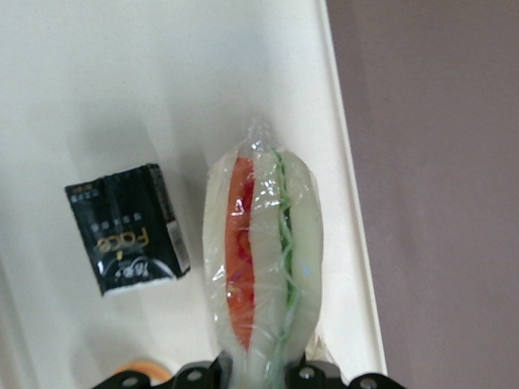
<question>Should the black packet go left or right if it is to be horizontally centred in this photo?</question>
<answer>right</answer>
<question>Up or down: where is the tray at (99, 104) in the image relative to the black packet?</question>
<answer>up</answer>
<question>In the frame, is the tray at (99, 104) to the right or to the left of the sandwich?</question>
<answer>left</answer>
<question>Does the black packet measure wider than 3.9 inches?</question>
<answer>No.</answer>
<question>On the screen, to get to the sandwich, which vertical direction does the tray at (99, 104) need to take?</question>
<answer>down</answer>
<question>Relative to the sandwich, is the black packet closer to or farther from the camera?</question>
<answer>farther</answer>
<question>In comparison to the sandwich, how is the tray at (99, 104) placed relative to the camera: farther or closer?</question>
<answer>farther</answer>
